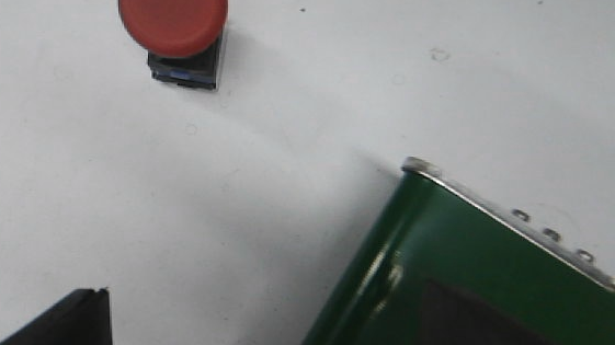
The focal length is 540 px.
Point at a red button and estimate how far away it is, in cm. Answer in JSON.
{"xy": [172, 1], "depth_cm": 18.9}
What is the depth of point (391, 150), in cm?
26.7
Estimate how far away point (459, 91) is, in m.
0.267
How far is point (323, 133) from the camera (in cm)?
26.6
